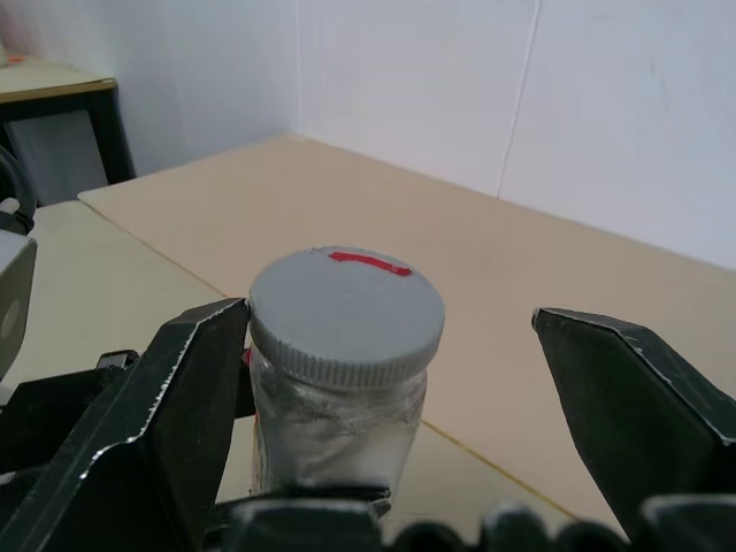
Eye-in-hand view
[INFO] the grey ribbed lid at <345, 314> z-depth: 9.2 centimetres
[INFO] deeper object, the point at <496, 489> vs the point at <357, 459>: the point at <496, 489>
[INFO] depth at the point at <620, 365>: 7.2 centimetres
[INFO] estimated depth of the point at <390, 366>: 8.3 centimetres
